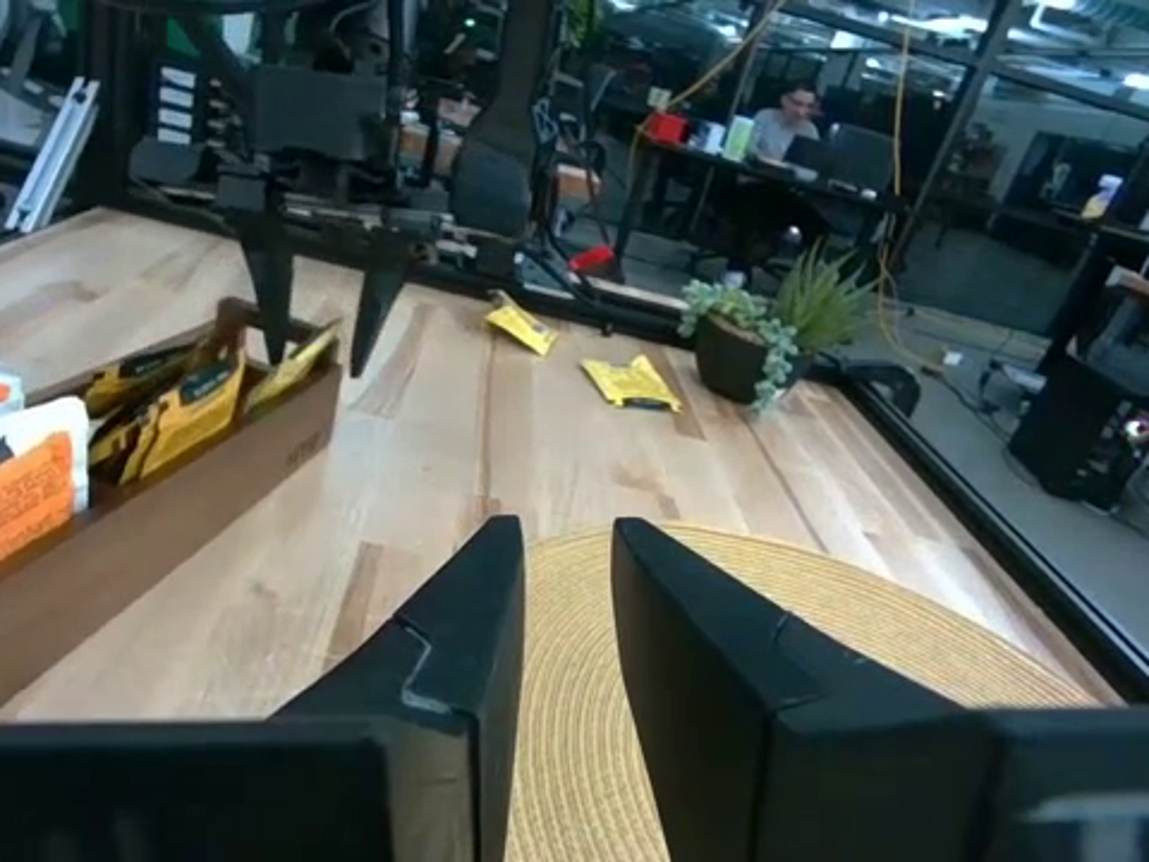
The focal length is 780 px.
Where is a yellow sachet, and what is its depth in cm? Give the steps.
Position in the image: (508, 319)
Opposite edges: (496, 308), (552, 344)
Apparent size = √((552 - 496)² + (344 - 308)²) = 67 px
Physical size ≈ 6.0 cm
Distance = focal length × physical size / apparent size = 780 × 6.0 / 67 = 69.9 cm
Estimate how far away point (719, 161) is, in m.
3.863
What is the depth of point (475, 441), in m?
0.485
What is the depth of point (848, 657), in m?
0.067
